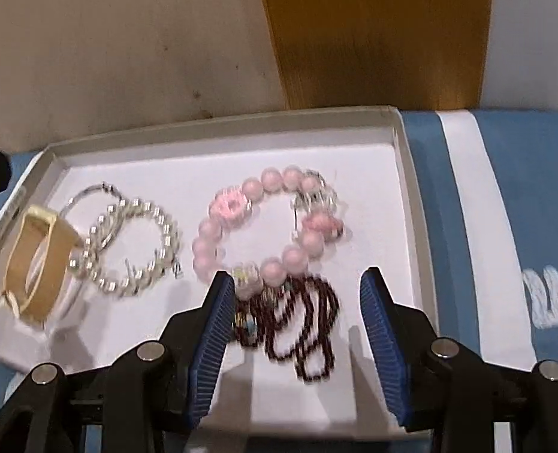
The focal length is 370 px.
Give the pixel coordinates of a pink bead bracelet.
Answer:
[265, 223]

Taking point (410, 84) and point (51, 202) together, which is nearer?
point (410, 84)

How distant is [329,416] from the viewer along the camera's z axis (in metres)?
0.15

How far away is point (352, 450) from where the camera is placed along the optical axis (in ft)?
0.44

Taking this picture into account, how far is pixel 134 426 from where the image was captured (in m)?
0.06

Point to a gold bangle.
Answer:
(35, 265)

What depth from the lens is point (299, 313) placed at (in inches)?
7.07

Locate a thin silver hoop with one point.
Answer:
(86,195)

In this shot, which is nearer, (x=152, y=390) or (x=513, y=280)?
(x=152, y=390)

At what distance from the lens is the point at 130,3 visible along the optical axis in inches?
9.64

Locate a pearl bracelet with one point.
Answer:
(136, 247)

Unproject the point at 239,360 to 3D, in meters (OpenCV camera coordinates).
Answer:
(-0.019, 0.065, 0.171)

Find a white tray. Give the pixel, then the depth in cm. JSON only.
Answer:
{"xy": [410, 205], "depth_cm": 19.1}

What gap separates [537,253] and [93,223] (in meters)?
0.29

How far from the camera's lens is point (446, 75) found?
245 mm

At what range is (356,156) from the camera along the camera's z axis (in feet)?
0.78

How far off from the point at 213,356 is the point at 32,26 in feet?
1.18

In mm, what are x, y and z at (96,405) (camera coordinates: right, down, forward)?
(-40, 41, 68)

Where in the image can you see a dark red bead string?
(298,319)

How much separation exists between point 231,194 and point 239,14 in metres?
0.14

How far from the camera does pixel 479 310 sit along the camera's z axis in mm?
161

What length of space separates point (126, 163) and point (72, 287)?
0.12m
